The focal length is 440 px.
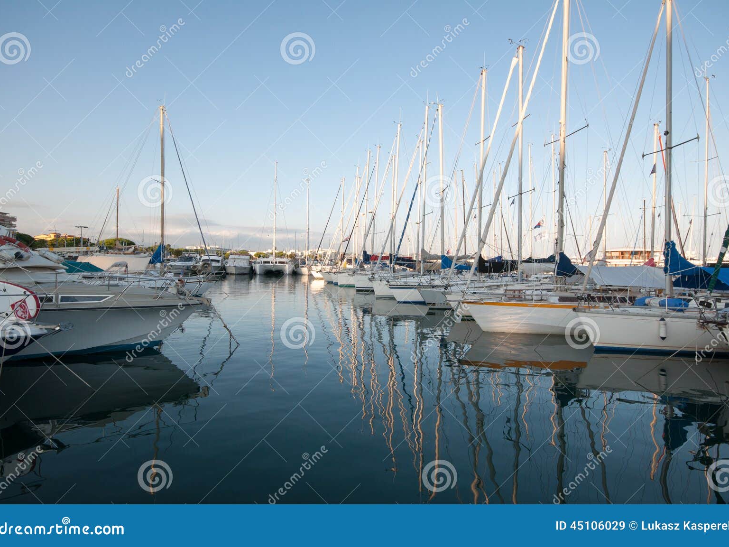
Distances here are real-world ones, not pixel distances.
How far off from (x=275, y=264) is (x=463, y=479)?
75.4 metres

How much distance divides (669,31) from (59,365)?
22667 millimetres

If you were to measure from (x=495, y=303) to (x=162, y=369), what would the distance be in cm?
1193

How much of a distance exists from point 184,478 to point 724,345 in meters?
15.3

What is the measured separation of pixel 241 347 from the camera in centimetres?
1494

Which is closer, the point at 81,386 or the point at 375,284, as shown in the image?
the point at 81,386

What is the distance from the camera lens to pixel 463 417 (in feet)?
28.6

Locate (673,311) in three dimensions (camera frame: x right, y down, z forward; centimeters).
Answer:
(986, 123, 1397)

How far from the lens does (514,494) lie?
230 inches

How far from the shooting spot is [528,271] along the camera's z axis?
99.9ft

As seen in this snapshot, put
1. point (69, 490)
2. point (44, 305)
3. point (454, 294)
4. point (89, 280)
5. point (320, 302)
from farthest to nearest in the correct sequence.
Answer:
point (320, 302), point (454, 294), point (89, 280), point (44, 305), point (69, 490)

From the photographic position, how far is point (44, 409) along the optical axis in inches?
345

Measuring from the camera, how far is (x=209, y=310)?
2610cm

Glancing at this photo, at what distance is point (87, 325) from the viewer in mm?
12605

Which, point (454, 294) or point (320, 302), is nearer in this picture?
point (454, 294)

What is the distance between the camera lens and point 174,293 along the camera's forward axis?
14730mm

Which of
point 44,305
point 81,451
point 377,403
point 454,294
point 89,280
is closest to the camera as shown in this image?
point 81,451

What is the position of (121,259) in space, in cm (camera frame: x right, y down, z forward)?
(-1346, -76, 2458)

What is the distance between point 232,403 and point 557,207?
30307 millimetres

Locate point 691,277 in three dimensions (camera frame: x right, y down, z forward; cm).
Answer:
(1148, 13, 1537)

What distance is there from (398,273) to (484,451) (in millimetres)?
28985

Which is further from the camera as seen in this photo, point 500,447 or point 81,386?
point 81,386

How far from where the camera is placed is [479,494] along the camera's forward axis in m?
5.82
